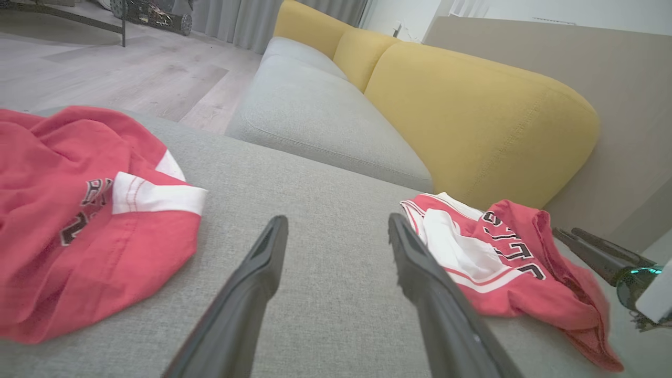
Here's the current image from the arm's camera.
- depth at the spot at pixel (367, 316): 212 mm.
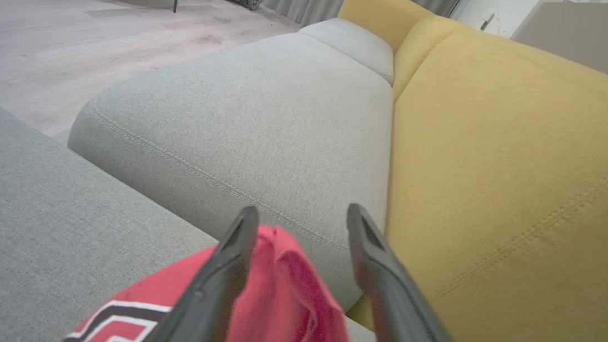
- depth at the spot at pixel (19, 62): 916 mm.
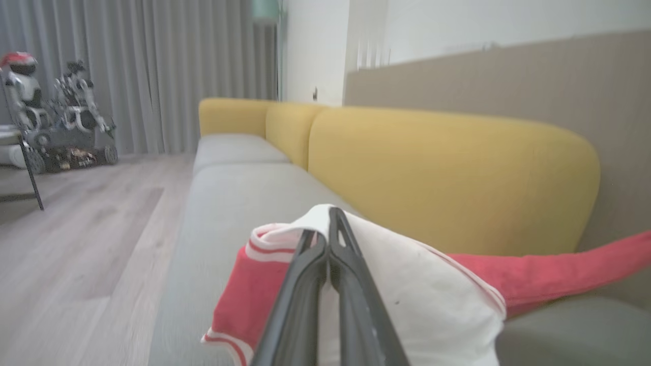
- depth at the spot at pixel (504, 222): 465 mm.
